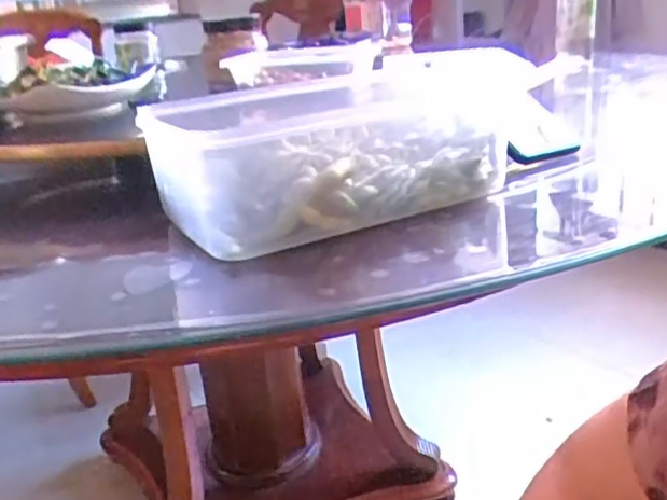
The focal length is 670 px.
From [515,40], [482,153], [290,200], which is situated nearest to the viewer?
[290,200]

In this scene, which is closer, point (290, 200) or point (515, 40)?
point (290, 200)

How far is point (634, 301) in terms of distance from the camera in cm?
122.5

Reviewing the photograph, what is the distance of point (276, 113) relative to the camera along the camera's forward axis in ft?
2.153

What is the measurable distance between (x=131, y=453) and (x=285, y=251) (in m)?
1.224

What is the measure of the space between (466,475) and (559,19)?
0.872 metres

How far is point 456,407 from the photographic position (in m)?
1.271

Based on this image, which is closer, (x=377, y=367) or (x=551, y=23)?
(x=377, y=367)

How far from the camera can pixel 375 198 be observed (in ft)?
1.559

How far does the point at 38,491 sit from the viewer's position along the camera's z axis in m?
1.385

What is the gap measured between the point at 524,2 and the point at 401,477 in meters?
1.645

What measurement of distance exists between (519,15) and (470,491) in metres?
1.573

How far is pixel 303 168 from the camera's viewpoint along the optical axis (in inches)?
17.91

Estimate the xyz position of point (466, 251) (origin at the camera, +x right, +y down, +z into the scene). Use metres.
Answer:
(0.107, 0.001, 0.541)

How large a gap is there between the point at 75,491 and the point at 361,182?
125.3 centimetres

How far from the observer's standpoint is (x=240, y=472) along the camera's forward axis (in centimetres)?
133.4

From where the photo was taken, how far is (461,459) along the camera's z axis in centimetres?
132.9

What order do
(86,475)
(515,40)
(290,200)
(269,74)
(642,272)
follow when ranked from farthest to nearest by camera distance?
(515,40)
(86,475)
(642,272)
(269,74)
(290,200)

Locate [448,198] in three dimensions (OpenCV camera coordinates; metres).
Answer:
(0.088, -0.039, 0.511)

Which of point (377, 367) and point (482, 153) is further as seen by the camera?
point (377, 367)

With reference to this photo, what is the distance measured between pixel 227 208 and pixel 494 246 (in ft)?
0.721

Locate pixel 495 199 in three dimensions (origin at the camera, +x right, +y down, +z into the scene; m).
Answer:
(0.130, -0.040, 0.540)

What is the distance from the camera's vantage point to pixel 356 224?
1.555 ft
